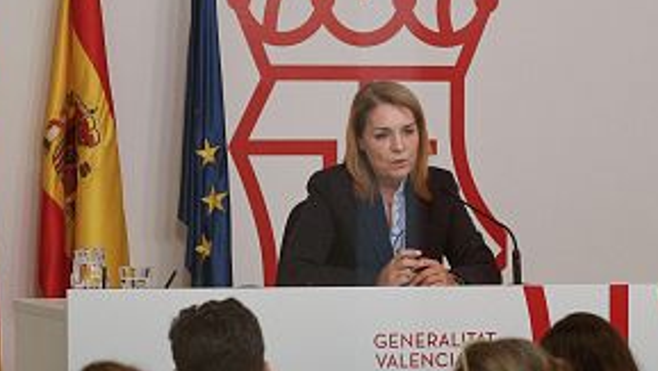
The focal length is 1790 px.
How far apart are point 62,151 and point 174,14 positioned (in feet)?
1.83

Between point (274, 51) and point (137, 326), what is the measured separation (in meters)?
2.15

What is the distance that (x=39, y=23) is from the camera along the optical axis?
17.7ft

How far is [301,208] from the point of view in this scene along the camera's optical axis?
4.68 m

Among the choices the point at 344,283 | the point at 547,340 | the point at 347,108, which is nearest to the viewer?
the point at 547,340

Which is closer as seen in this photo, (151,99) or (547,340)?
(547,340)

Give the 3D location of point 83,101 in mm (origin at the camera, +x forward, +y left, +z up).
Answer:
(5241, 720, 247)

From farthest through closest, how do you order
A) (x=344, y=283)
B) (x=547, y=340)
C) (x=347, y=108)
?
(x=347, y=108) > (x=344, y=283) > (x=547, y=340)

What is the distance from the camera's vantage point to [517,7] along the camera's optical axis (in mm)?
5711

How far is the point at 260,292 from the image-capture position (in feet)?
12.0

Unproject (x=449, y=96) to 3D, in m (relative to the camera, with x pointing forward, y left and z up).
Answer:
(5.63, -0.38, 0.28)

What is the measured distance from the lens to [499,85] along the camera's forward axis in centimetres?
569

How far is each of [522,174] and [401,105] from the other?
1.13 metres

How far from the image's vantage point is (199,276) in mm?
5309

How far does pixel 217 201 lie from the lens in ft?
17.4

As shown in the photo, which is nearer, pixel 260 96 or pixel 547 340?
pixel 547 340

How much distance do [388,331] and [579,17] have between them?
7.75 ft

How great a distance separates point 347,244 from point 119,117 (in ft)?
3.18

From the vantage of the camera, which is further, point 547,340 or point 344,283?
point 344,283

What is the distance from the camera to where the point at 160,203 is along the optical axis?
216 inches

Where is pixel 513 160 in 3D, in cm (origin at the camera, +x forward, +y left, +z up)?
(572, -59, 8)

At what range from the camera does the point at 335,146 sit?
18.3ft

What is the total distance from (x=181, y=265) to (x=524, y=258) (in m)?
1.12
